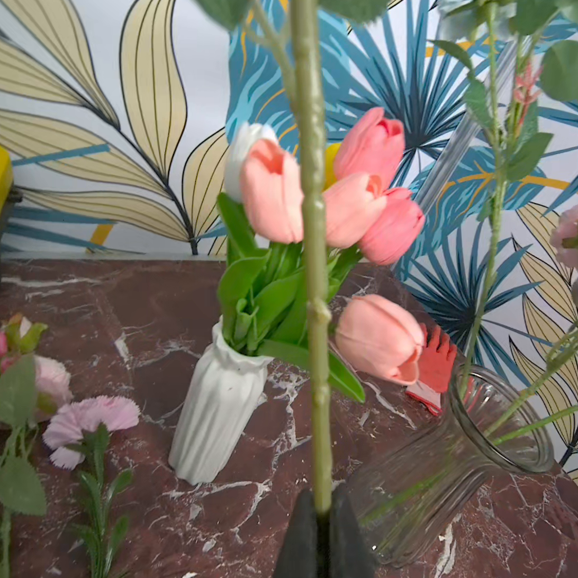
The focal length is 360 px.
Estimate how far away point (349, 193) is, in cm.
18.8
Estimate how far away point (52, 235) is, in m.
0.503
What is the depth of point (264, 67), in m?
0.513
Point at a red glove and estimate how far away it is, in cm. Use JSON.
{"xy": [430, 387], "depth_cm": 63.5}
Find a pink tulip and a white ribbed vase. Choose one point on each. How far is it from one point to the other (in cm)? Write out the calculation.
Pink tulip: pixel (381, 338), depth ≈ 16.1 cm
White ribbed vase: pixel (229, 376), depth ≈ 27.8 cm
Gap across the image ≈ 10.7 cm
Depth gap = 27.8 - 16.1 = 11.7 cm
Total distance = sqrt(gap across the image^2 + depth gap^2) = sqrt(10.7^2 + 11.7^2) = 15.9 cm
